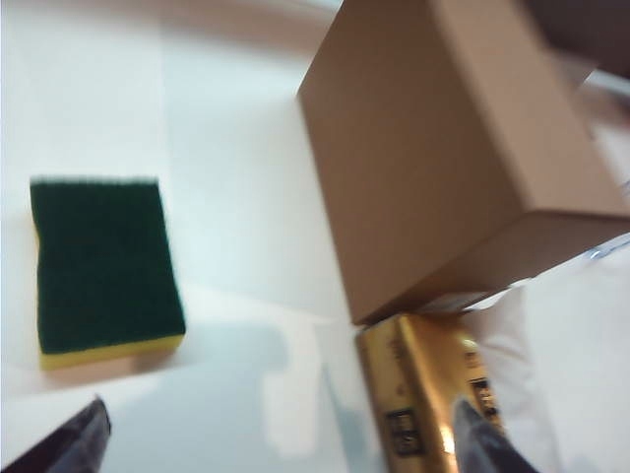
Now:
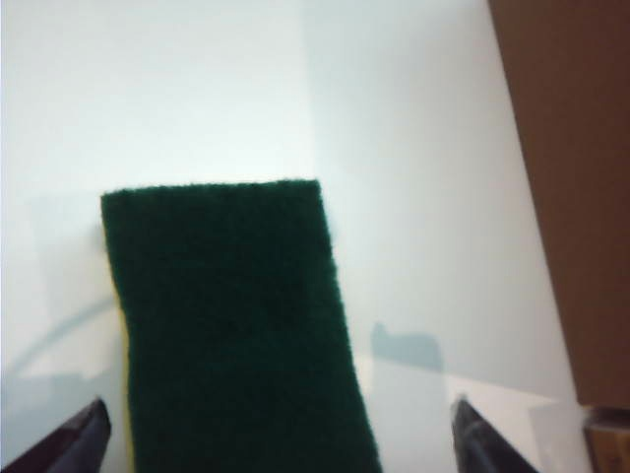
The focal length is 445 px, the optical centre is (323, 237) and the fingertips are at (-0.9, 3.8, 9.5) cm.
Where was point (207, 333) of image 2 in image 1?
[86, 248]
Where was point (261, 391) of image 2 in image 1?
[115, 277]
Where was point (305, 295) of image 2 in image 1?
[145, 236]
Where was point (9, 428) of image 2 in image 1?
out of view
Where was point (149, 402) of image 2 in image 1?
[52, 276]
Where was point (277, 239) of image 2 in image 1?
[130, 209]
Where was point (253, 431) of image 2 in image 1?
[109, 294]
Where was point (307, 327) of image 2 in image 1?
[145, 251]
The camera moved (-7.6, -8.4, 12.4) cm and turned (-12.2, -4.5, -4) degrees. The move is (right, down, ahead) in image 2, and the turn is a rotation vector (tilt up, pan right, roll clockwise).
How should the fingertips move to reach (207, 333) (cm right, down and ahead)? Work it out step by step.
In image 1: (86, 248)
Lens distortion: small
Without the rotation = (86, 248) rotated by (12.2, 4.5, 4) degrees = (128, 138)
Shift in y = 138 - 333 = -195 px
Pixels from centre = 138 - 237 = -99 px
Depth = (focal length * move down - pixels from centre * move ahead) / shift = (445 * (-8.4) - (-99) * 12.4) / (-195) = (-3738 - (-1227.6)) / (-195) = -2510.4 / (-195) = 12.9 cm
Right of the camera = (x - centre x) * depth / focal length = (207 - 323) * 12.9 / 445 = -3.4 cm
Down from the camera = (y - centre y) * depth / focal length = (333 - 237) * 12.9 / 445 = 2.8 cm
From the fingertips = (right, down, depth) - fingertips = (-3.4, 2.8, 12.9) - (-0.9, 3.8, 9.5) = (-2.5, -1.0, 3.4) cm
Is that point where the fingertips would close? no
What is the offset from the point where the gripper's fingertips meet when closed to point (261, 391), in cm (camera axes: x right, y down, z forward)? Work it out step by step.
In image 1: (115, 277)
Lens distortion: small
Without the rotation = (115, 277) rotated by (12.2, 4.5, 4) degrees = (156, 169)
Shift in y = 169 - 391 = -222 px
Pixels from centre = 169 - 237 = -68 px
Depth = (focal length * move down - pixels from centre * move ahead) / shift = (445 * (-8.4) - (-68) * 12.4) / (-222) = (-3738 - (-843.2)) / (-222) = -2894.8 / (-222) = 13.0 cm
Right of the camera = (x - centre x) * depth / focal length = (261 - 323) * 13.0 / 445 = -1.8 cm
Down from the camera = (y - centre y) * depth / focal length = (391 - 237) * 13.0 / 445 = 4.5 cm
From the fingertips = (right, down, depth) - fingertips = (-1.8, 4.5, 13.0) - (-0.9, 3.8, 9.5) = (-0.9, 0.7, 3.5) cm
Is that point where the fingertips would close? no
